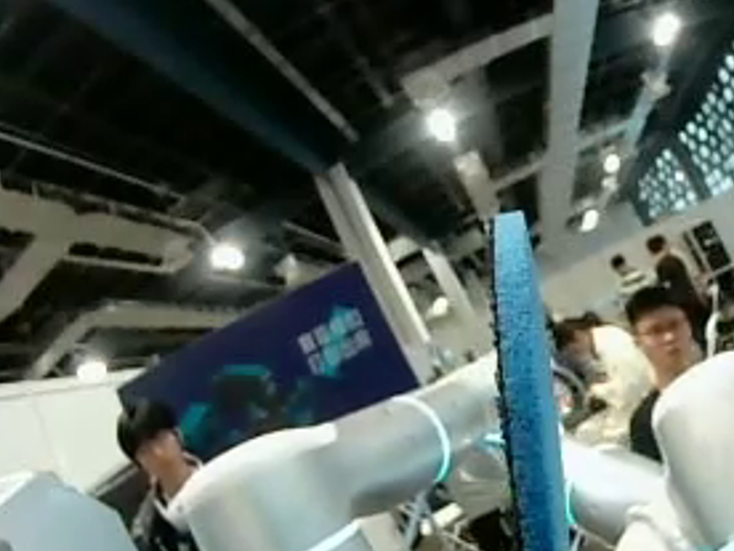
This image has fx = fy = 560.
distance from camera to the spot at pixel (557, 192)? 7.13 meters
What depth would a depth sensor at the camera report for the spot at pixel (666, 150)? 6.82 meters
If I drew a straight line from the spot at pixel (676, 118) to the spot at pixel (155, 222), how long would it be? 7.16 meters
How far is the spot at pixel (155, 222) from where the picture was taken? 6.97 meters
The spot at pixel (285, 384) is how far from the camera? 1.94 meters
Is the spot at pixel (261, 9) less than 2.8 meters from the camera? Write 1 for yes and 0 for no. 0
